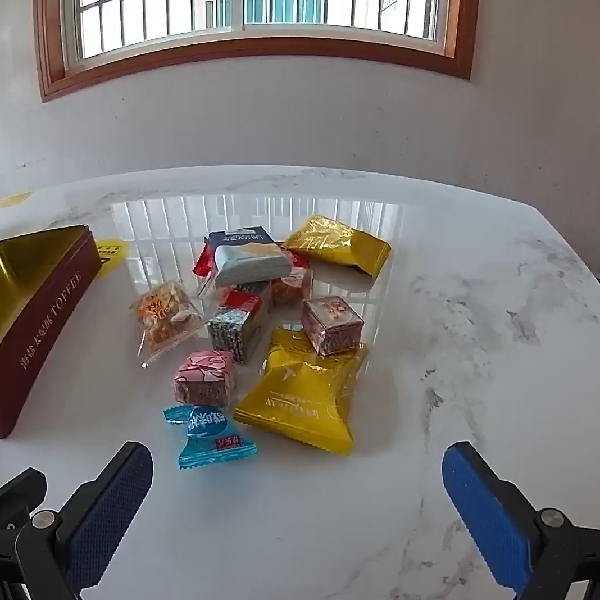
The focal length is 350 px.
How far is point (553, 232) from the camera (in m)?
0.460
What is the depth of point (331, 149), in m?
1.028
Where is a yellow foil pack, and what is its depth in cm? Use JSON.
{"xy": [328, 240], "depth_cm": 33.5}
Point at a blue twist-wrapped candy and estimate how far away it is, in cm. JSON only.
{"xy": [213, 440], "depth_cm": 18.3}
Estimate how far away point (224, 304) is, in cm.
24.4
